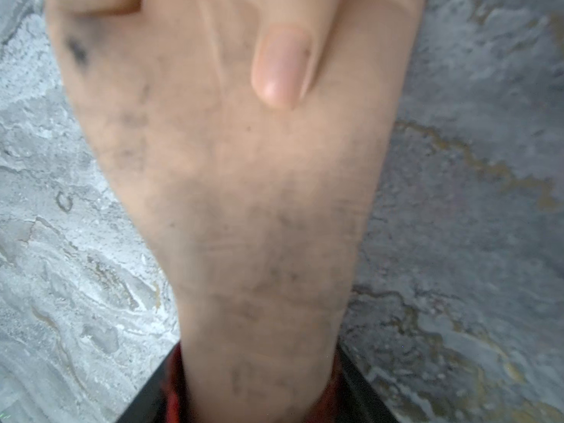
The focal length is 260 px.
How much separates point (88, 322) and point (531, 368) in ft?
0.642

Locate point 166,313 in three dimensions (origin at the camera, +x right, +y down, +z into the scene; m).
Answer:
(-0.057, 0.046, 0.121)

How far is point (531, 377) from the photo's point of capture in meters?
0.082

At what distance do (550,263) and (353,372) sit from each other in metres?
0.060

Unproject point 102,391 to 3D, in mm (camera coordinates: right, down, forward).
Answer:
(-110, 103, 148)

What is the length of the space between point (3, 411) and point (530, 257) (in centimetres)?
36.4

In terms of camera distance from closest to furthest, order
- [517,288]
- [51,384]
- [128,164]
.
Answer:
[128,164] → [517,288] → [51,384]

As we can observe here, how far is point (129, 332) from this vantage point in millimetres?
132

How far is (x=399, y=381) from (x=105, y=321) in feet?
0.481

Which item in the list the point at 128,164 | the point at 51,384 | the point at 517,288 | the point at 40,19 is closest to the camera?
the point at 128,164

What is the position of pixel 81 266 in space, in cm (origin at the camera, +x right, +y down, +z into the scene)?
(-11.3, 2.9, 13.5)

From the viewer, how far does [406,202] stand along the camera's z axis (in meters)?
0.083

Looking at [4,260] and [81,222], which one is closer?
[81,222]

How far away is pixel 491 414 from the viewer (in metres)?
0.087

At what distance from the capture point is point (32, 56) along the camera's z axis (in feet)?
0.393

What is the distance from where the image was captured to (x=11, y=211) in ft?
0.482

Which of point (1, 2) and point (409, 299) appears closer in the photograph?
point (409, 299)

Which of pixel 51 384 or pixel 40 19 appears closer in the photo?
pixel 40 19

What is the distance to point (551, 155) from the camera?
0.072 m

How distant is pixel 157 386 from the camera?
69mm

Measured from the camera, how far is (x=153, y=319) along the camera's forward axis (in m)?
0.124

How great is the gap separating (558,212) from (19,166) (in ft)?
0.777

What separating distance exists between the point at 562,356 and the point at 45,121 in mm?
223
